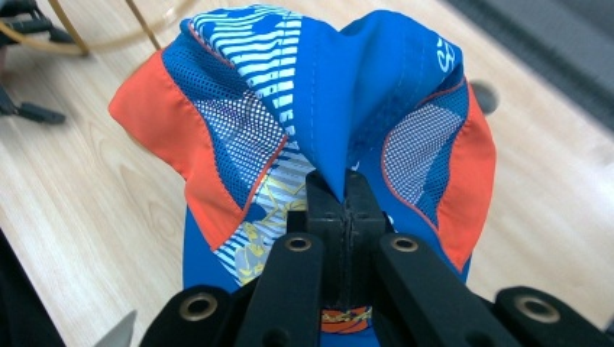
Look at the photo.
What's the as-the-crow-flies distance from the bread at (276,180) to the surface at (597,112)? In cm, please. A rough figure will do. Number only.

No bread in view.

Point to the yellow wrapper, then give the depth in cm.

Not in the image.

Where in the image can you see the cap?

(341,191)

